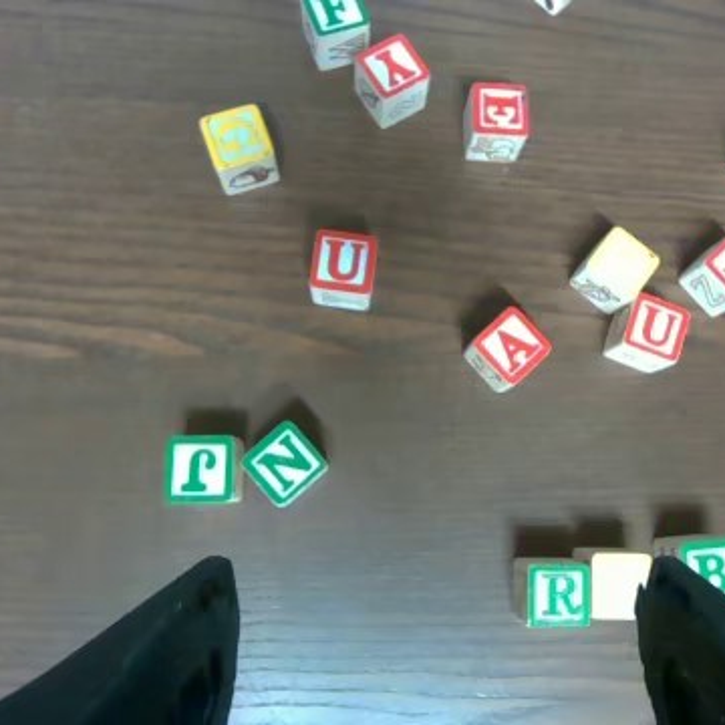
Operator: If I poke the green-framed cube at 552,581 on its left side, will it slide toward the centre of the photo?
(1) yes (2) no
Robot: 2
Operator: To drag a cursor across this photo from the green-edged block at 282,464 to the green-framed cube at 552,581, which way would you move the mouse, left or right?
(1) left (2) right
Robot: 2
